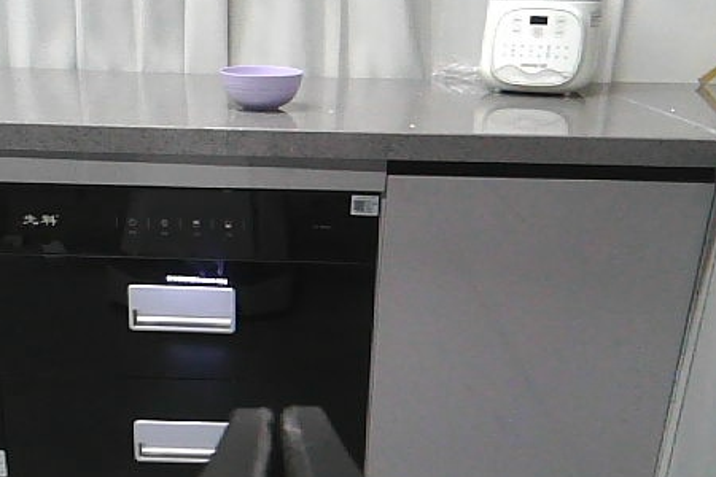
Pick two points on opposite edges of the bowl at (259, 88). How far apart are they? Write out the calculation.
True span ~ 11.2 cm
Edges: (225, 88), (298, 88)
Span in the image = 298 - 225 = 73 px
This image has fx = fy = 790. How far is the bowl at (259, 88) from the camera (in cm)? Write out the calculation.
Depth = focal length * true span / span in the image = 790 * 11.2 / 73 = 121.2 cm
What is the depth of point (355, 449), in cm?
127.8
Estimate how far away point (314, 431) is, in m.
0.108
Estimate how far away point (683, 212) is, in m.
1.117
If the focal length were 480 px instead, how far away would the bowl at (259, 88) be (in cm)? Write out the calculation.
Depth = focal length * true span / span in the image = 480 * 11.2 / 73 = 73.6 cm
